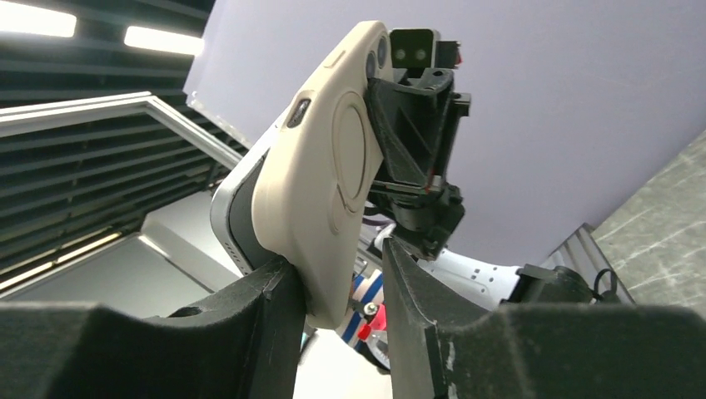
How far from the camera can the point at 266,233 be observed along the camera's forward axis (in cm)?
11.5

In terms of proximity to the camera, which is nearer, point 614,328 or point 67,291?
point 614,328

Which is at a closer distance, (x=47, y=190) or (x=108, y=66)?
(x=108, y=66)

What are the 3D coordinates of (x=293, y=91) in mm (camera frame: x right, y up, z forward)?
(-143, 232, 784)

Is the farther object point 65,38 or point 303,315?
point 65,38

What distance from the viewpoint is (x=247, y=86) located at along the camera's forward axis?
2.694 ft

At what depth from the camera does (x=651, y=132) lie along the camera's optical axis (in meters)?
0.582

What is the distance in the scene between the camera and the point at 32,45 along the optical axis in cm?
173.1

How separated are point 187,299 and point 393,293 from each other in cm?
344.9

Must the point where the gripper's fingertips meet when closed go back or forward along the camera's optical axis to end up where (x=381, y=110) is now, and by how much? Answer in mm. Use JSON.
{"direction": "forward", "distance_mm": 36}

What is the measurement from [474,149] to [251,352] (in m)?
0.679

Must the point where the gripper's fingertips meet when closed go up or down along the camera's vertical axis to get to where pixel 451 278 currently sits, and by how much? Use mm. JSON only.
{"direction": "down", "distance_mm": 94}

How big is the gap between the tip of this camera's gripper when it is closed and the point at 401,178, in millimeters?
98

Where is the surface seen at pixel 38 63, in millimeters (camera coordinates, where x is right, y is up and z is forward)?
(-1614, 676, 1798)

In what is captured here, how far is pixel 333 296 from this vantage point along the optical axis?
13.6cm

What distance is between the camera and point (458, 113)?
27.6 cm

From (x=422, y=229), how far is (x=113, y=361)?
1.091 feet

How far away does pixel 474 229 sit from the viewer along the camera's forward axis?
746 millimetres

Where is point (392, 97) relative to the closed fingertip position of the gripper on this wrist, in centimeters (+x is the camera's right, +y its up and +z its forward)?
(2.4, 7.4, 4.9)

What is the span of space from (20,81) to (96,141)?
2.088 ft

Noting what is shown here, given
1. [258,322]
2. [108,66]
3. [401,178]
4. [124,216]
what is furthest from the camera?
[124,216]

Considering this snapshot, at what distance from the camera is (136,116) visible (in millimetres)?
2553

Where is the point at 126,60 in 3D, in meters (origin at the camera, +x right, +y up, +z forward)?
(-1.440, 0.853, 2.214)

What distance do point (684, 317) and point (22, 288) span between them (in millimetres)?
3578

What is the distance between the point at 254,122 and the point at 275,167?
78.0 cm

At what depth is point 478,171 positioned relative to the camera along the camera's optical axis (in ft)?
2.301

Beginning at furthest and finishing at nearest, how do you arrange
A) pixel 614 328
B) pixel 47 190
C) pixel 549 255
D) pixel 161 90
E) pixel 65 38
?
1. pixel 161 90
2. pixel 47 190
3. pixel 65 38
4. pixel 549 255
5. pixel 614 328
